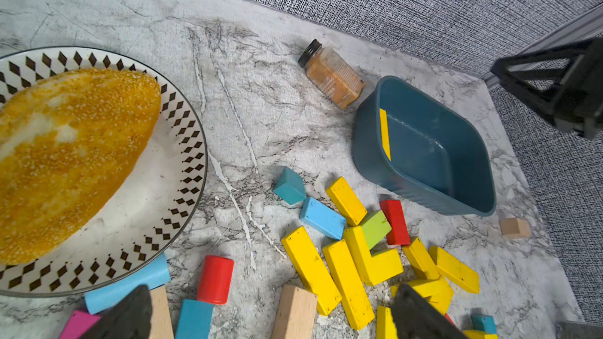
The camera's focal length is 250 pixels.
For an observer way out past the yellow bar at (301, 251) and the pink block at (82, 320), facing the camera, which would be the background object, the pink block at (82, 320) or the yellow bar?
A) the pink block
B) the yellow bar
A)
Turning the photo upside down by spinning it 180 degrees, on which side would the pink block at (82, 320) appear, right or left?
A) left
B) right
B)
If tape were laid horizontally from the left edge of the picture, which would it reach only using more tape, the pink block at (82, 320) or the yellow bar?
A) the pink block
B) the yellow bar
B)
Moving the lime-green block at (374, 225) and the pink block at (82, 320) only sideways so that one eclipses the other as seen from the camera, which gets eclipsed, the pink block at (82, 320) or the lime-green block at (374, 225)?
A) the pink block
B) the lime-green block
B)
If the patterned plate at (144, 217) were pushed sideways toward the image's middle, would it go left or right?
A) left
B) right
B)
